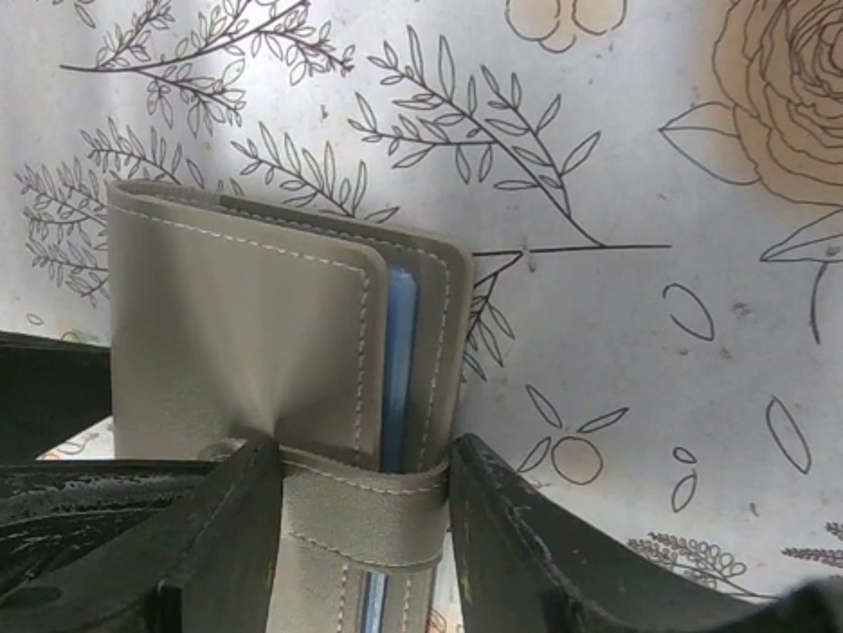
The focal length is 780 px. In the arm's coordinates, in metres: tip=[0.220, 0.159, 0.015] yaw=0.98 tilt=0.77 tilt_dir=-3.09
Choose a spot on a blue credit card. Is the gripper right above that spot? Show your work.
Blue credit card: at (400, 280)
Spot straight below the gripper: (363, 452)
Offset right in the picture ≈ 0.010 m
Offset up in the picture ≈ 0.034 m
Picture right, in the arm's axes = (cos(yaw), sin(yaw)) = (cos(0.98), sin(0.98)) = (0.557, 0.830)
Picture up, in the arm's axes = (-sin(yaw), cos(yaw)) = (-0.830, 0.557)
Move = offset right × picture right + offset up × picture up = 0.010 × (0.557, 0.830) + 0.034 × (-0.830, 0.557) = (-0.023, 0.027) m
New position = tip + move = (0.220, 0.159) + (-0.023, 0.027) = (0.197, 0.186) m
Length of the move = √((-0.023)² + 0.027²) = 0.035 m
Lined up (within 0.02 m)? 0.035 ≥ 0.02, so no
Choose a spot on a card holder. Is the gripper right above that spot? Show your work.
Card holder: at (245, 276)
Spot straight below the gripper: (363, 452)
Offset right in the picture ≈ -0.020 m
Offset up in the picture ≈ 0.034 m
Picture right, in the arm's axes = (cos(yaw), sin(yaw)) = (cos(0.98), sin(0.98)) = (0.557, 0.830)
Picture up, in the arm's axes = (-sin(yaw), cos(yaw)) = (-0.830, 0.557)
Move = offset right × picture right + offset up × picture up = -0.020 × (0.557, 0.830) + 0.034 × (-0.830, 0.557) = (-0.039, 0.002) m
New position = tip + move = (0.220, 0.159) + (-0.039, 0.002) = (0.181, 0.161) m
Length of the move = √((-0.039)² + 0.002²) = 0.039 m
Lined up (within 0.02 m)? 0.039 ≥ 0.02, so no
